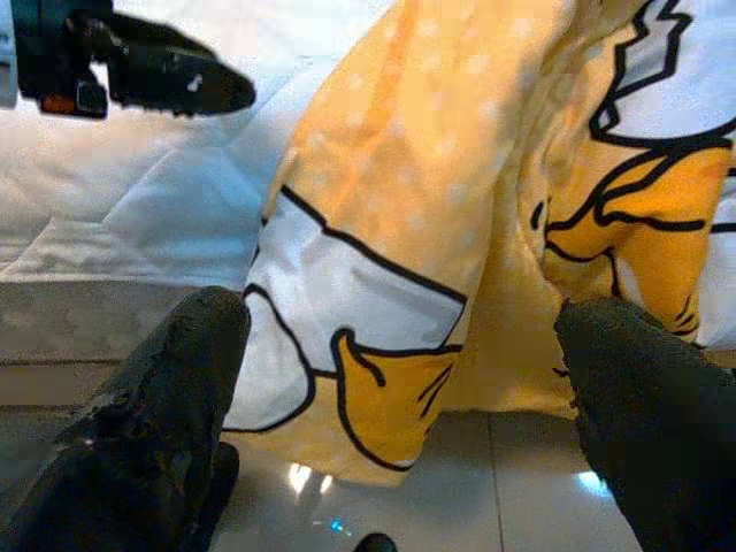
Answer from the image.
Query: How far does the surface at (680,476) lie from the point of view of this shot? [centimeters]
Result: 6.5 centimeters
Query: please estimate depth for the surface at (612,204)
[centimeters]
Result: 27.9 centimeters
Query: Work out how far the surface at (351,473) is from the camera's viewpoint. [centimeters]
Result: 34.6 centimeters
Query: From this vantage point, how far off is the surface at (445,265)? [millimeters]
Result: 267 millimeters
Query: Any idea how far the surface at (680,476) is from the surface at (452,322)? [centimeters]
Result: 22.7 centimeters
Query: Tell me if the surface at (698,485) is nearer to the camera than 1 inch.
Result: No
